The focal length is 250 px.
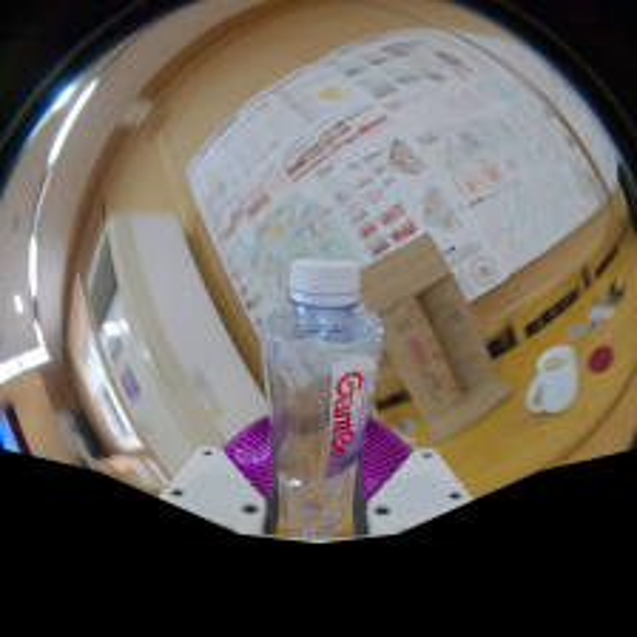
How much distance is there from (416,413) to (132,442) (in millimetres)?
3199

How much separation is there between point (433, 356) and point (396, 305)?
0.143m

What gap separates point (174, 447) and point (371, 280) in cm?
82.8

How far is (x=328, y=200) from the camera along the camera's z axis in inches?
29.17

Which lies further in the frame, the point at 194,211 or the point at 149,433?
the point at 194,211

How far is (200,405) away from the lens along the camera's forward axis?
0.664 meters

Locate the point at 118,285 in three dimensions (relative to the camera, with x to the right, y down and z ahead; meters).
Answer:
(-0.664, -0.105, 0.611)

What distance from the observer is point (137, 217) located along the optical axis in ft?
2.339

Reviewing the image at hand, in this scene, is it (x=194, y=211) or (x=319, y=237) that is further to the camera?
(x=194, y=211)

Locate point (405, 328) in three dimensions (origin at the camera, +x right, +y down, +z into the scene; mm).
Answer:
(188, 24, 520)

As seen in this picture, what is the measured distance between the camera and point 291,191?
2.565ft

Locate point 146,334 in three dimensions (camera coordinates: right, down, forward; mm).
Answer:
(-516, 50, 612)

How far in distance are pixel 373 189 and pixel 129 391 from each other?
1137 millimetres

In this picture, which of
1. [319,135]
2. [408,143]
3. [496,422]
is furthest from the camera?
[319,135]

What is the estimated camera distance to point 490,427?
0.366 metres

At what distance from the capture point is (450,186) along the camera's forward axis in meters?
0.586

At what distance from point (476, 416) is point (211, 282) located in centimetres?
102.0

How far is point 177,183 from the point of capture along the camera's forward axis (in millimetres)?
976

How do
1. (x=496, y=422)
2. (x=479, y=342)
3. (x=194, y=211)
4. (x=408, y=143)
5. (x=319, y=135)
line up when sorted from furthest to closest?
(x=194, y=211) > (x=319, y=135) > (x=408, y=143) > (x=479, y=342) > (x=496, y=422)

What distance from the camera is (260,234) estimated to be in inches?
33.67

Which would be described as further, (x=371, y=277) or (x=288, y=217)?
(x=288, y=217)

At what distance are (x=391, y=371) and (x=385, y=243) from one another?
39.8 cm

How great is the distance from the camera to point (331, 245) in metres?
0.766
